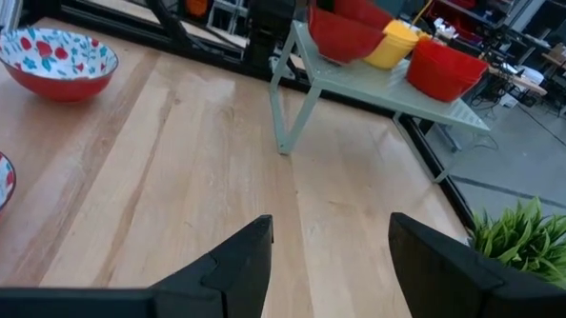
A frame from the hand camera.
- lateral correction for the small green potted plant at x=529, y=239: 225 mm to the right
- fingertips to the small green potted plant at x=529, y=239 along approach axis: 172 mm
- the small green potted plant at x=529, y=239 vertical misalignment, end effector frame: 117 mm down
